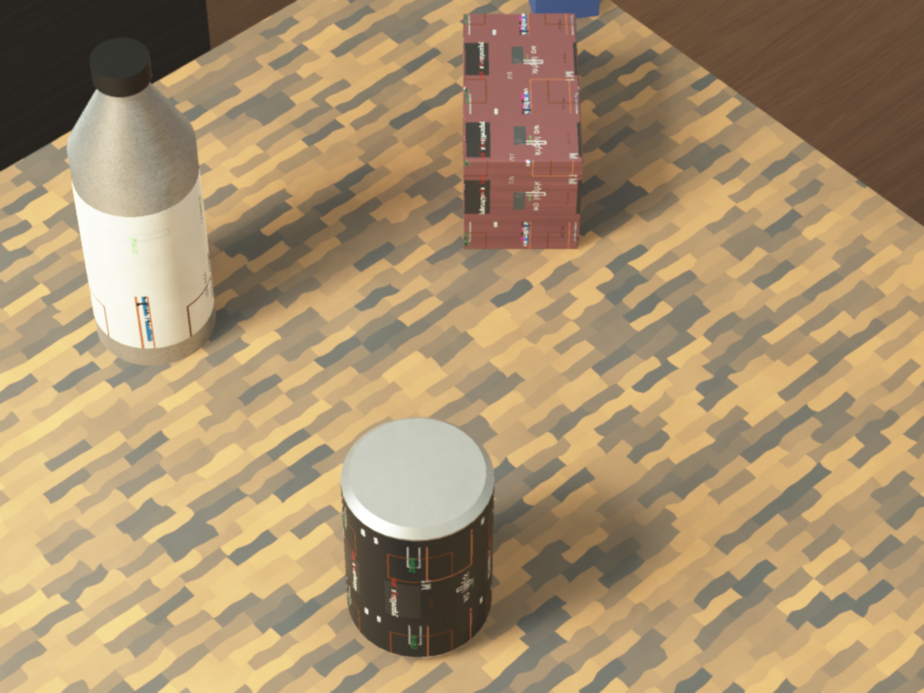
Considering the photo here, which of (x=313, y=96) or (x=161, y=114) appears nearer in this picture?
(x=161, y=114)

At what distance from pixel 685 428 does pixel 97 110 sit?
1.179 ft

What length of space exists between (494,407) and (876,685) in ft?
0.855

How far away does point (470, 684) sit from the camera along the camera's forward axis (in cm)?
121.9

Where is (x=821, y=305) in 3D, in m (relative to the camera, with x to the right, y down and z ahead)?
(0.204, -0.023, 1.383)

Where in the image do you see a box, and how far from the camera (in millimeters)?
(521,132), 1369 millimeters

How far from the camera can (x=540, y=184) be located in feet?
4.490

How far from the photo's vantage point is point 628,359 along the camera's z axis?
135.7 cm

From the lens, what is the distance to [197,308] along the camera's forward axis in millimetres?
1336

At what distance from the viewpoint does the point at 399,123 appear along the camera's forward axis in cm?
147.7

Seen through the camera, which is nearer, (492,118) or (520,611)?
(520,611)

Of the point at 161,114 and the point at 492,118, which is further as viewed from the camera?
the point at 492,118

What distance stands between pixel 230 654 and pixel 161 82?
0.422 m

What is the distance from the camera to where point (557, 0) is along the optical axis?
4.994ft

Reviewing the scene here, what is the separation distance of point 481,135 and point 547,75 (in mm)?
62

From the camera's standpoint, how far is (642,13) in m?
2.468

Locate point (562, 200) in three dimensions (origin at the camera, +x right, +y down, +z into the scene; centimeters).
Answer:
(5.7, -8.3, 137.9)

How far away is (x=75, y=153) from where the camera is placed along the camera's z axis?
4.113 feet
